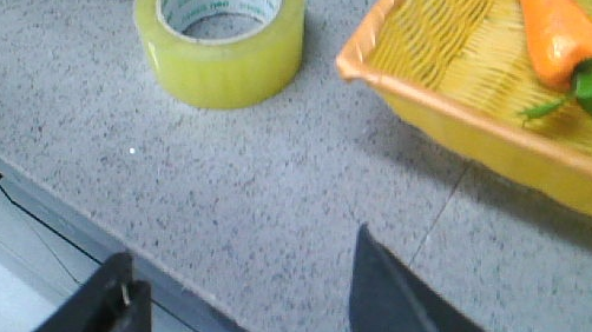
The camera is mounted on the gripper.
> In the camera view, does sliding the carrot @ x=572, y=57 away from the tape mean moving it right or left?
right
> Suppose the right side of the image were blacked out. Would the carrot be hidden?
yes
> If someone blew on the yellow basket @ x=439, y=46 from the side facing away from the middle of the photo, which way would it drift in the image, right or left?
left
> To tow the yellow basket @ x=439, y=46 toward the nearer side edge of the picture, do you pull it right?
yes
